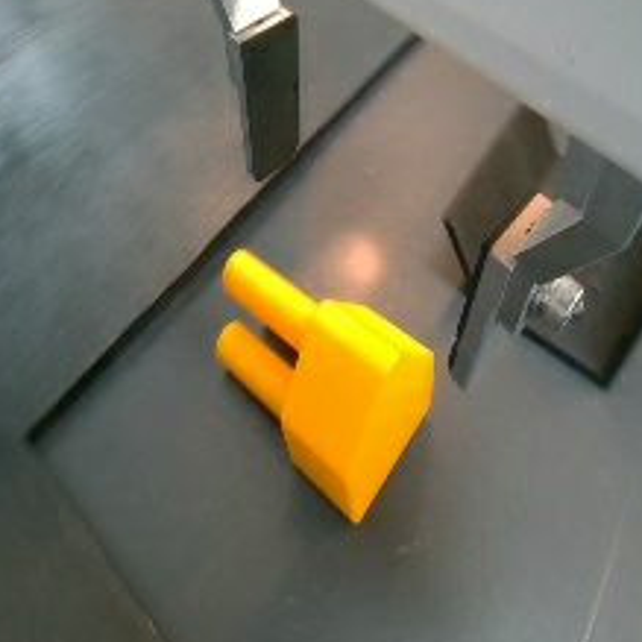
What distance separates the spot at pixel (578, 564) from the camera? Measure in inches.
Approximately 7.8 inches
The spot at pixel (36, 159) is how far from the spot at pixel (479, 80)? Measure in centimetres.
Approximately 32.1 centimetres
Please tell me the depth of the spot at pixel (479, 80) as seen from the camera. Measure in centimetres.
Approximately 37.7 centimetres
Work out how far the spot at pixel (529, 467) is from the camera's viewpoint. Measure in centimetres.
Approximately 22.0 centimetres
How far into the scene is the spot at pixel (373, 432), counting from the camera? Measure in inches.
Approximately 7.2 inches
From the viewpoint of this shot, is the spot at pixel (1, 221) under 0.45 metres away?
Yes
